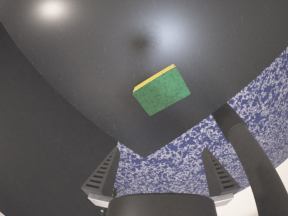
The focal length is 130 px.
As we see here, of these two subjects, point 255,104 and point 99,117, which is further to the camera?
point 255,104

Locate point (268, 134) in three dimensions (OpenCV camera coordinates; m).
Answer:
(2.091, 0.467, 1.434)

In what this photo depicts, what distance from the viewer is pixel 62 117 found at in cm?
60.2

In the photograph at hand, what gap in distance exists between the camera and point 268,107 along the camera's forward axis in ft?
3.911

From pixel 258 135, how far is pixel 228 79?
203.6 cm

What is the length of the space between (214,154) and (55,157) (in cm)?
193.0

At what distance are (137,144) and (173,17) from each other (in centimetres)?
37.3

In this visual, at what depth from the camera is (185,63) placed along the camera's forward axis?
0.276m

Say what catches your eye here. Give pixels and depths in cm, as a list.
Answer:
- sponge (161,90): 27.5 cm

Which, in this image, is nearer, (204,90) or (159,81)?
(159,81)

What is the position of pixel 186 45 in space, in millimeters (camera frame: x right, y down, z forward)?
(92, -139, 254)

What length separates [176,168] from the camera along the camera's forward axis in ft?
6.063

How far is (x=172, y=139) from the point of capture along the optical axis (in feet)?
1.290

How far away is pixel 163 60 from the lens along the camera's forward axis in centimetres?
27.7

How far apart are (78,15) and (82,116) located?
59.2 centimetres

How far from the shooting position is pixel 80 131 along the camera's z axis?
2.100 ft

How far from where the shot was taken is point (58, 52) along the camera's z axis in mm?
276

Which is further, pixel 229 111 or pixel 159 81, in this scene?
pixel 229 111
